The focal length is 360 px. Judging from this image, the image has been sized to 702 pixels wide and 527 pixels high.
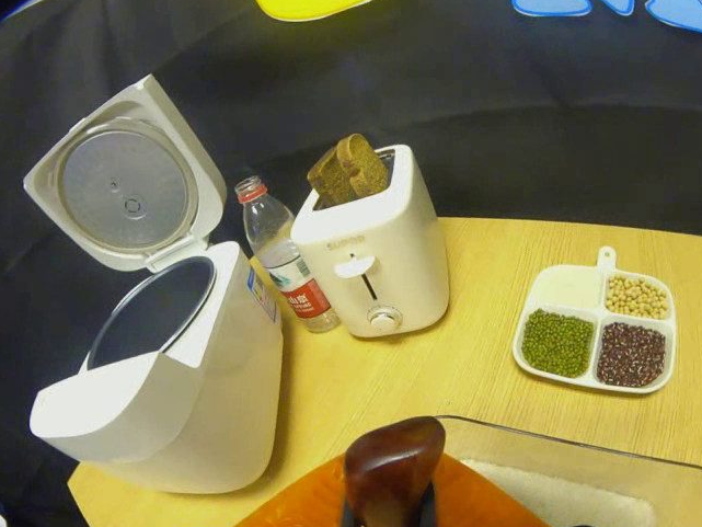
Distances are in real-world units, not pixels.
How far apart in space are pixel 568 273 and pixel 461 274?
137 mm

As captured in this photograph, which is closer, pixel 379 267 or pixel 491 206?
pixel 379 267

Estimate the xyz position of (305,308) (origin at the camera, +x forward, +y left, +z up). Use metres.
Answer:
(0.421, 0.056, -0.060)

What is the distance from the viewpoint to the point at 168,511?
278mm

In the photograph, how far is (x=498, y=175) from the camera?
20.82 inches

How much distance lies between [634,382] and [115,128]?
1.869 feet

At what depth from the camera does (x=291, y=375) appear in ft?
1.32

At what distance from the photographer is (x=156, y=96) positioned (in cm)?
28.6

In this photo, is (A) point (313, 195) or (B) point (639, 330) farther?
(A) point (313, 195)

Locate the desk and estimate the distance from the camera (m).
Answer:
(470, 386), 0.297 m

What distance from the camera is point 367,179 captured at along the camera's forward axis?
0.35m

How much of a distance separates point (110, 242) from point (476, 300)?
472mm

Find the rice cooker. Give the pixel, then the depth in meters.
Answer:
(181, 375), 0.229 meters

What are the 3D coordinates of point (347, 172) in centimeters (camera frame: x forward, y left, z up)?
(35.5, 0.5, 10.6)

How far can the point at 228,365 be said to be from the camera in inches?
11.19

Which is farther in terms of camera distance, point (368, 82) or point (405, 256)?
point (368, 82)

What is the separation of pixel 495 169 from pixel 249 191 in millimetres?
386

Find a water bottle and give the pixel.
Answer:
(278, 256)

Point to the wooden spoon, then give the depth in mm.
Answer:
(393, 462), 83 mm

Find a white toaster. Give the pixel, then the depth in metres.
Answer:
(372,243), 0.312 metres

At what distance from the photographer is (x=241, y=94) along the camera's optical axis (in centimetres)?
62.3

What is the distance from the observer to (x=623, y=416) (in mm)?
200
